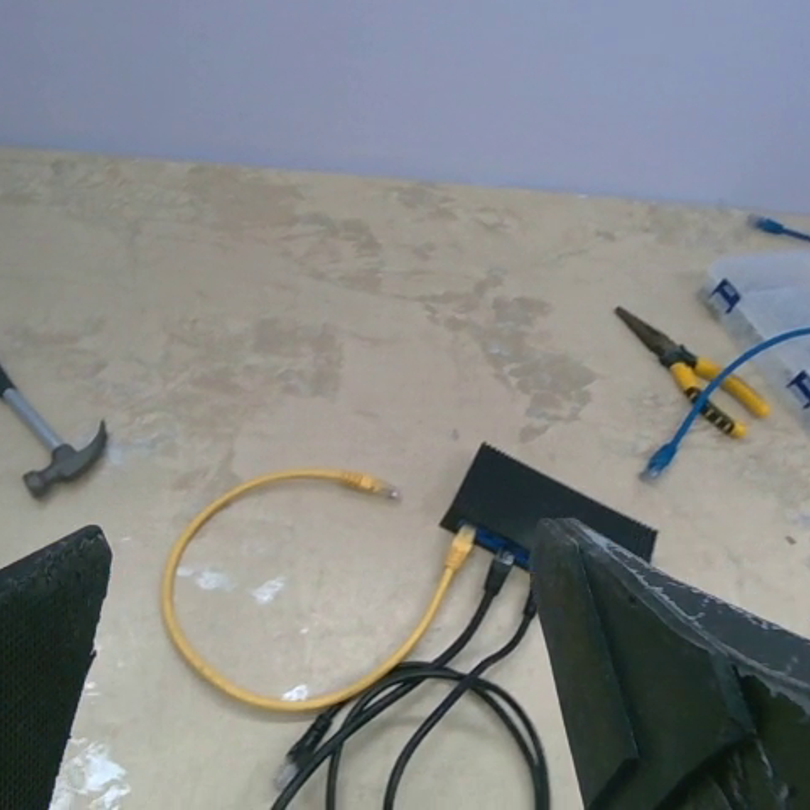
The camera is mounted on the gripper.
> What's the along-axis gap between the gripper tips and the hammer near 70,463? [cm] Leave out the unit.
20.8
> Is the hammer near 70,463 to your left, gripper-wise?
yep
